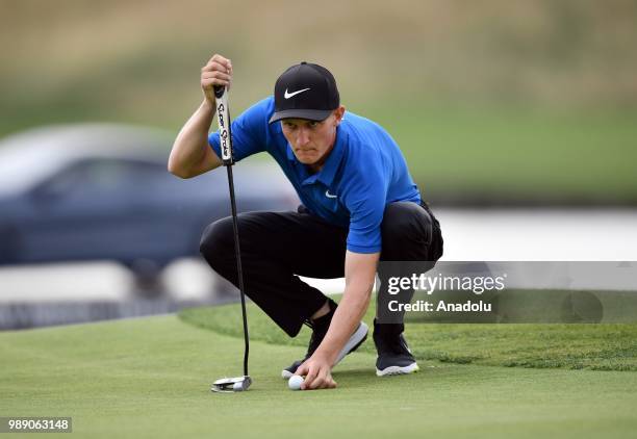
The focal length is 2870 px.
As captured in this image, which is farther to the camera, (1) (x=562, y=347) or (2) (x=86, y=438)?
(1) (x=562, y=347)

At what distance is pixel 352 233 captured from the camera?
13.7 metres

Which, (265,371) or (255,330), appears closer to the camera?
(265,371)

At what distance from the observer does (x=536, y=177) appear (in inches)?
2704

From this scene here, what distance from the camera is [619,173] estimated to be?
70.8m

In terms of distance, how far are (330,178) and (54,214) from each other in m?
19.6

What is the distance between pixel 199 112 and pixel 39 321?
30.9ft

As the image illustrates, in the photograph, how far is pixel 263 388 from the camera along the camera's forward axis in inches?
553

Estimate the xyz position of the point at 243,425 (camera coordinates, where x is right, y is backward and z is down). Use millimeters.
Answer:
(-288, -10977, 790)

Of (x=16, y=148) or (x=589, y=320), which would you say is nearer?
(x=589, y=320)

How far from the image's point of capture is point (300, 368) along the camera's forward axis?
45.0 feet

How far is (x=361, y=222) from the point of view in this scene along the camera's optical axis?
13.6 m

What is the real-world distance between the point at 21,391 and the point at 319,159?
1.93 metres

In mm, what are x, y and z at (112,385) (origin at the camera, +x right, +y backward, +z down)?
(-1046, -14609, 845)

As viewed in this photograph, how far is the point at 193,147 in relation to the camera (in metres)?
14.6

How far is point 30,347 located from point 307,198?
3.93m

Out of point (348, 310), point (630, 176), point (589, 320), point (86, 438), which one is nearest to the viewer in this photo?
point (86, 438)

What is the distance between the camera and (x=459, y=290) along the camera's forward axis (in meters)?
15.8

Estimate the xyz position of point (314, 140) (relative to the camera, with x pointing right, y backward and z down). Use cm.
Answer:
(-2, -1359, -37)

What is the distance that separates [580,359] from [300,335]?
3.67 metres

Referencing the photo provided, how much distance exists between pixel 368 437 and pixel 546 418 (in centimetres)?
95

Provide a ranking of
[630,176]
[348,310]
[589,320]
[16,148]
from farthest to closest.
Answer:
[630,176] > [16,148] > [589,320] > [348,310]

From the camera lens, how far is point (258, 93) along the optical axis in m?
76.7
